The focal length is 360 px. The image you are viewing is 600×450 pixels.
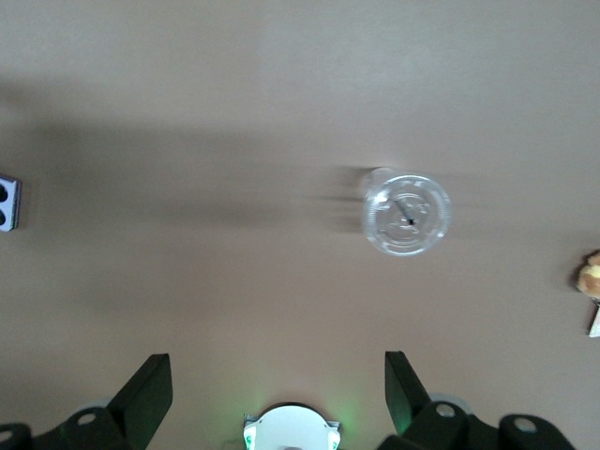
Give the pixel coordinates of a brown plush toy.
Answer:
(591, 276)

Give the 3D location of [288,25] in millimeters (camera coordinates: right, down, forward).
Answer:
(-18, -261, 469)

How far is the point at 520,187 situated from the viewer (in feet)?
1.77

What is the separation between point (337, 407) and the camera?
69.6 centimetres

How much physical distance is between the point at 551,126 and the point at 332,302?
0.42 meters

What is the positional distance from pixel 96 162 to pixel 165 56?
18.9 cm

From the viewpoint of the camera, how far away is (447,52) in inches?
18.78

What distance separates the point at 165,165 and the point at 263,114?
0.17 m

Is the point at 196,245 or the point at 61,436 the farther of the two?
the point at 196,245

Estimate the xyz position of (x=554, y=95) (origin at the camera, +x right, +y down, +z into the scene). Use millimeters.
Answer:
(346, -180, 493)

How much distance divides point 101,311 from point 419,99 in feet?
2.04

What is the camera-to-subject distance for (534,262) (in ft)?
1.91

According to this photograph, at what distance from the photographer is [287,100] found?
502 mm

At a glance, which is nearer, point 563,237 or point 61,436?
point 61,436

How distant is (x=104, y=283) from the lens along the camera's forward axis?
609mm

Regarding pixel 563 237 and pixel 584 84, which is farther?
pixel 563 237

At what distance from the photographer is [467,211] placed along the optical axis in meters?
0.55

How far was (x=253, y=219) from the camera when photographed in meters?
0.56
